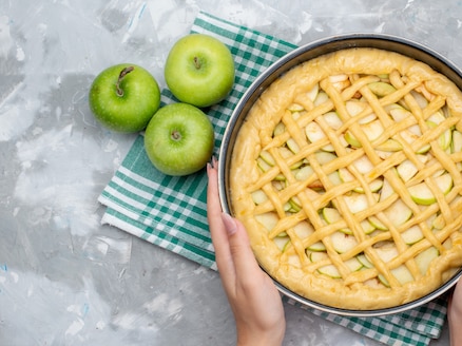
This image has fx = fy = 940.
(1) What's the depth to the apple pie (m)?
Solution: 0.899
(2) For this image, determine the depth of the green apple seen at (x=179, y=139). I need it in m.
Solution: 0.938
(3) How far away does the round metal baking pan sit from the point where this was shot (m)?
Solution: 0.930
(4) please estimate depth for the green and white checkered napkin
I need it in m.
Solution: 0.983
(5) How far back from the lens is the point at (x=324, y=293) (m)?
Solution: 0.893
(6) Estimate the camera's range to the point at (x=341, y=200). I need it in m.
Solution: 0.897
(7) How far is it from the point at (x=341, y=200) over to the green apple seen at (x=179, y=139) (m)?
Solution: 0.177
